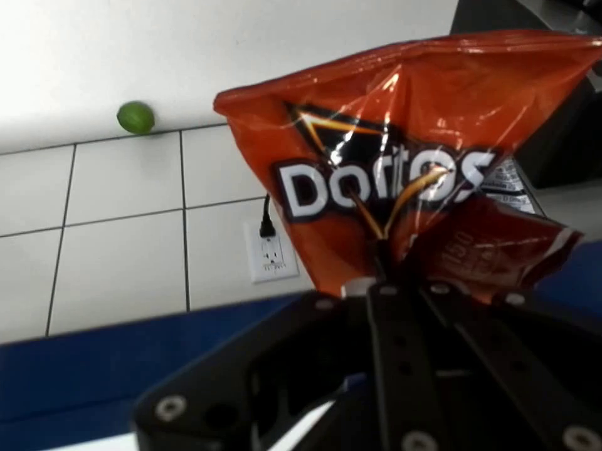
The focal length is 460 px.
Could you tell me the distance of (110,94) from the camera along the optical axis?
822 millimetres

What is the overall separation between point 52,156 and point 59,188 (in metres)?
0.086

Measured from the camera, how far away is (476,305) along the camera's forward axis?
121 mm

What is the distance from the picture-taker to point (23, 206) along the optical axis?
791 millimetres

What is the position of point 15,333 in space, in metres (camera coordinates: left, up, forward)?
(0.403, -0.153, 0.652)

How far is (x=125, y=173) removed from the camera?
0.834m

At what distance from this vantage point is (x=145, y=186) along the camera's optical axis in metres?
0.816

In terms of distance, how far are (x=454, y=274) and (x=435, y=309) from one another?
0.123ft

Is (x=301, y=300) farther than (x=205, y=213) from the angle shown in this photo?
No

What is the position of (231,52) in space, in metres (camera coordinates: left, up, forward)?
(0.118, 0.296, 0.790)

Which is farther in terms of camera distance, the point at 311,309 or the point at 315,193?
the point at 315,193

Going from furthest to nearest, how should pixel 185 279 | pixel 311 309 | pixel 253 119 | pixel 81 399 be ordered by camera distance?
pixel 185 279, pixel 81 399, pixel 253 119, pixel 311 309

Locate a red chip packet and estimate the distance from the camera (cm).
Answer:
(408, 143), 14.0 cm

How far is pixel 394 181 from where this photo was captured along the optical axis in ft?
0.471

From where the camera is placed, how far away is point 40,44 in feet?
2.408

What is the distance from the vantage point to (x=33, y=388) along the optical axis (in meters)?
0.282

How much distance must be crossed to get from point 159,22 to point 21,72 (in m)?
0.252

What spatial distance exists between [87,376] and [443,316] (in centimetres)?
25.3
